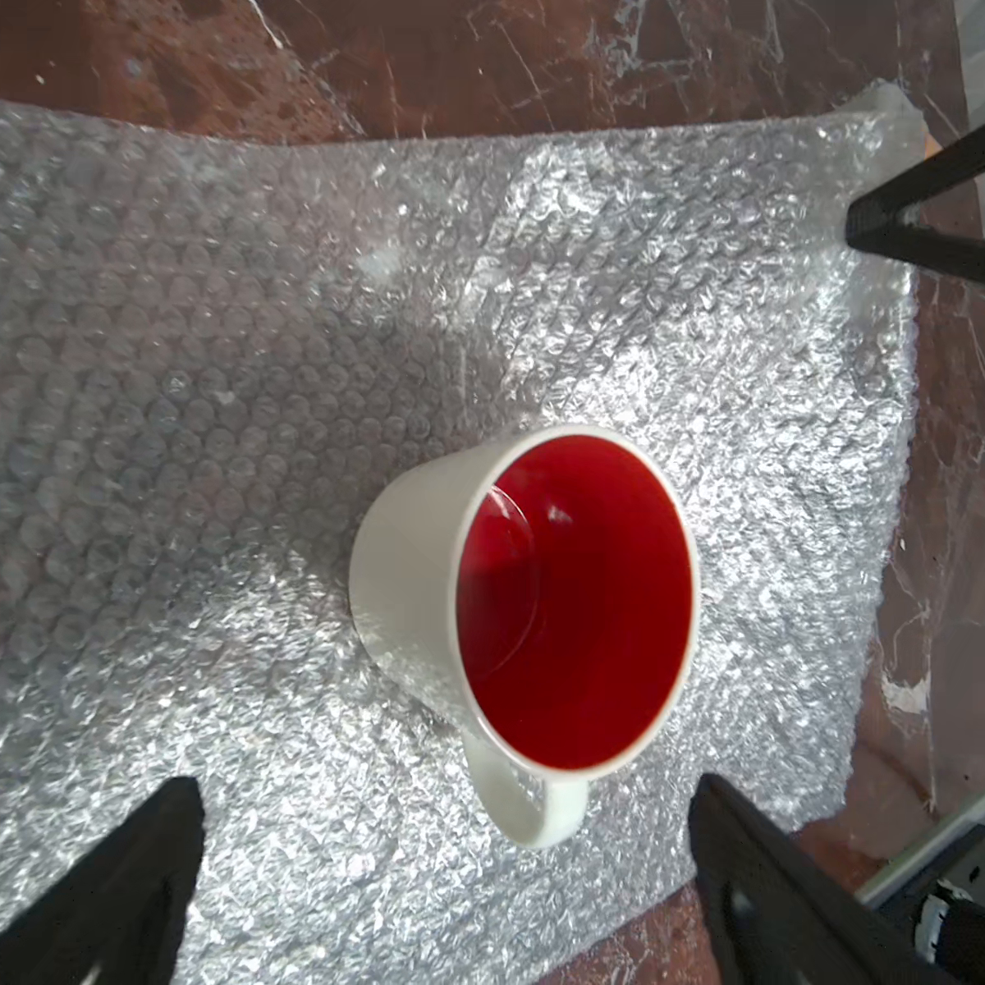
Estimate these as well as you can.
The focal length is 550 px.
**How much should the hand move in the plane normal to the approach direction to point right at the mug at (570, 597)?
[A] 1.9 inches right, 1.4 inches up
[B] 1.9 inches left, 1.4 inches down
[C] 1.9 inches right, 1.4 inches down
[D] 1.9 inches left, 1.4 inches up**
[C] 1.9 inches right, 1.4 inches down

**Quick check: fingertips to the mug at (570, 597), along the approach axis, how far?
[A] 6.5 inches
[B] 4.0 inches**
[B] 4.0 inches

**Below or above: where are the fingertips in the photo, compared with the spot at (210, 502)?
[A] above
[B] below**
[B] below

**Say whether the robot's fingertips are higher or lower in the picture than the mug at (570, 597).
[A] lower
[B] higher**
[A] lower

